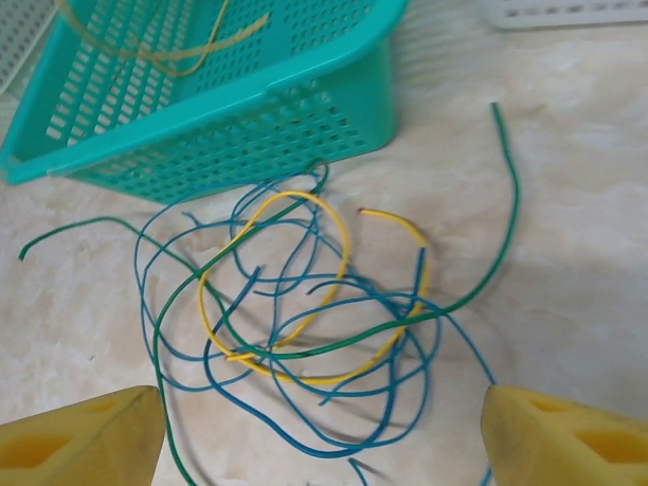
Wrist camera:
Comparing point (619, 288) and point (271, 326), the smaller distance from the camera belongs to point (619, 288).
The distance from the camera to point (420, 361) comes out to 0.20m.
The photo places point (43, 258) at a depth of 0.38m.
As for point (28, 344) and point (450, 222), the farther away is point (28, 344).
